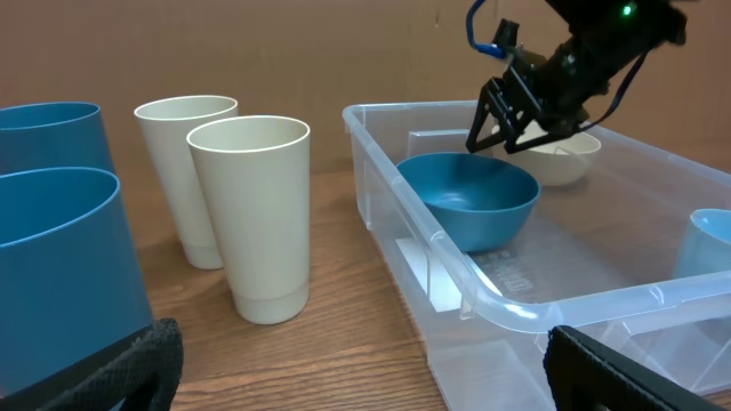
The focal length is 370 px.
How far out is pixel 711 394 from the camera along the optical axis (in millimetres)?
272

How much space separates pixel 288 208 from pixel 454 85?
17.46 inches

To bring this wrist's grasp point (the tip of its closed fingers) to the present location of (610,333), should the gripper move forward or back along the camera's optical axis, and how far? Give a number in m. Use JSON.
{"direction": "forward", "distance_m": 0.081}

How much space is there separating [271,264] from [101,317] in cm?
12.7

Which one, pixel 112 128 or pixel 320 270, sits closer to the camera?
pixel 320 270

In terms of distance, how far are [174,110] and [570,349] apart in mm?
392

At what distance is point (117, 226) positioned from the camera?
18.6 cm

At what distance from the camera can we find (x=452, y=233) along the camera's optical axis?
39.1 centimetres

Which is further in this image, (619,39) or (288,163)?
(619,39)

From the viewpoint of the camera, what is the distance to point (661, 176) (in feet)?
1.129

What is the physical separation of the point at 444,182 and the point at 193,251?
31.0 centimetres

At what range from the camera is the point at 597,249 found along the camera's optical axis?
428mm

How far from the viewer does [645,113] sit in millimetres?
740

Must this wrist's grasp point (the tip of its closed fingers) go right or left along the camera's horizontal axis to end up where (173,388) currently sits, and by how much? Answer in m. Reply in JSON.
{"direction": "left", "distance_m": 0.047}

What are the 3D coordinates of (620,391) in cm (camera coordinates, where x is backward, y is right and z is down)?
(-6.9, 4.7, 3.4)

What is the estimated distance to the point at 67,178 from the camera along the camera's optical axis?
0.709 ft

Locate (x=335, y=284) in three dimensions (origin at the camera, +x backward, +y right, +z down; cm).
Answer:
(-38.1, -3.2, 8.0)

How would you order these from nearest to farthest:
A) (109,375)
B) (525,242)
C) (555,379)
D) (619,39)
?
(109,375)
(555,379)
(619,39)
(525,242)

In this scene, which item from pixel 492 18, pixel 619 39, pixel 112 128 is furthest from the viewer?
pixel 492 18

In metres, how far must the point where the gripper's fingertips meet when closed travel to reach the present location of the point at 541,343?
0.114

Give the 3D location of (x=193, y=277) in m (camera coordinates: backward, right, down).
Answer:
(-0.387, -0.182, 0.074)

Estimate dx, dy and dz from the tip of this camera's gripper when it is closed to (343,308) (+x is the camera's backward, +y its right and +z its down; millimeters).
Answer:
(-256, -21, 63)

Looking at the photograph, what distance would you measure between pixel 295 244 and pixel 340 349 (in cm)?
9.6

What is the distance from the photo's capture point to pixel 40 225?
0.224 metres

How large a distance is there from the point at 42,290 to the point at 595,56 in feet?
1.406

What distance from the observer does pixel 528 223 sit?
48.6 cm

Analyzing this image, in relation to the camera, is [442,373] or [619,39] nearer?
[442,373]
